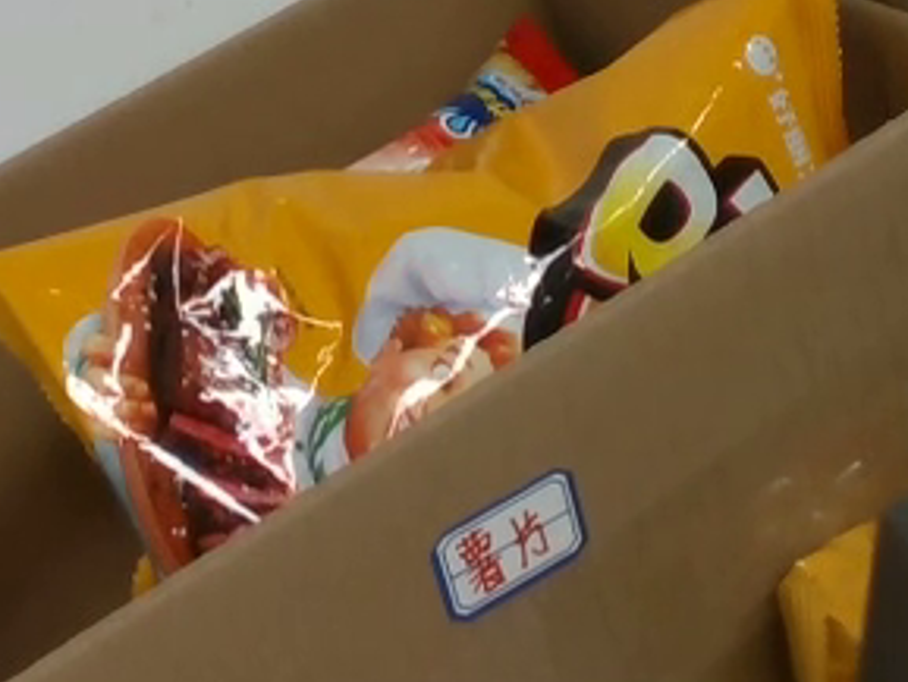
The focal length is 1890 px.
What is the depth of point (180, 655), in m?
0.400
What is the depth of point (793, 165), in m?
0.477
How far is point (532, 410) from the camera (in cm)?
42.1
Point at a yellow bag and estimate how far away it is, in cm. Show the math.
Pixel: (237, 337)
Edge pixels: (68, 417), (840, 98)
Span in the image = sqrt((840 - 68)^2 + (417 - 98)^2) = 835 px
Actual span ≈ 21.5 cm
Depth = focal length * actual span / span in the image = 1890 * 21.5 / 835 = 48.7 cm
